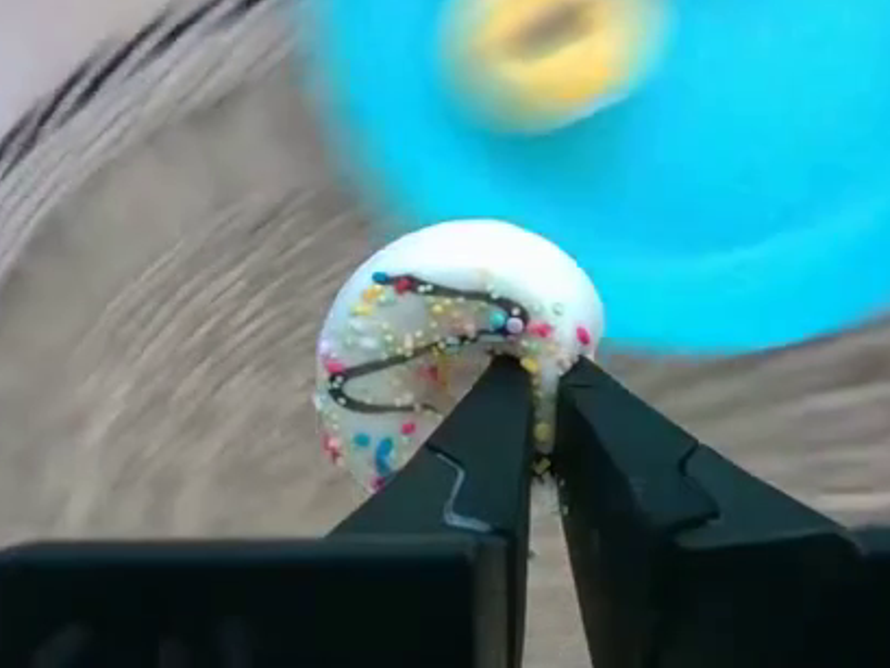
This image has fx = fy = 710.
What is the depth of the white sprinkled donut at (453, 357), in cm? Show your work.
Actual size ≈ 4.5 cm
Opposite edges: (316, 380), (602, 312)
Apparent size = √((602 − 316)² + (380 − 312)²) = 294 px
Distance from the camera = focal length × actual size ÷ apparent size = 710 × 4.5 ÷ 294 = 10.9 cm
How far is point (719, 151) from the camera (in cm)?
20.2
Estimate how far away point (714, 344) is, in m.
0.18
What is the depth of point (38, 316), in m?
0.22
